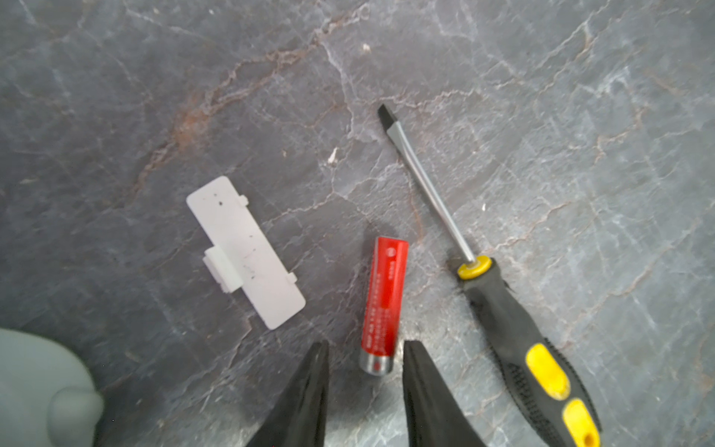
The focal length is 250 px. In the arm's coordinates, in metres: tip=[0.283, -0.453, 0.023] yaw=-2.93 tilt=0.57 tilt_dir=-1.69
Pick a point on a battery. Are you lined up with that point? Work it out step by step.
Battery: pixel (381, 326)
Spot straight below the gripper: (358, 354)
Error right in the image ≈ 0.007 m
Error up in the image ≈ 0.011 m
Image right, in the arm's axes = (cos(yaw), sin(yaw)) = (cos(-2.93), sin(-2.93)) = (-0.978, -0.210)
Image up, in the arm's axes = (-sin(yaw), cos(yaw)) = (0.210, -0.978)
Move = error right × image right + error up × image up = 0.007 × (-0.978, -0.210) + 0.011 × (0.210, -0.978) = (-0.005, -0.012) m
Goal = tip + move = (0.283, -0.453) + (-0.005, -0.012) = (0.278, -0.465) m
Distance to move = √((-0.005)² + (-0.012)²) = 0.013 m
Lined up (within 0.02 m)? 0.013 < 0.02, so yes
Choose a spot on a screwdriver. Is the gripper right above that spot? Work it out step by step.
Screwdriver: pixel (545, 385)
Spot straight below the gripper: (358, 354)
Error right in the image ≈ 0.070 m
Error up in the image ≈ -0.012 m
Image right, in the arm's axes = (cos(yaw), sin(yaw)) = (cos(-2.93), sin(-2.93)) = (-0.978, -0.210)
Image up, in the arm's axes = (-sin(yaw), cos(yaw)) = (0.210, -0.978)
Move = error right × image right + error up × image up = 0.070 × (-0.978, -0.210) + (-0.012) × (0.210, -0.978) = (-0.071, -0.003) m
Goal = tip + move = (0.283, -0.453) + (-0.071, -0.003) = (0.212, -0.456) m
Distance to move = √((-0.071)² + (-0.003)²) = 0.071 m
Lined up (within 0.02 m)? 0.071 ≥ 0.02, so no
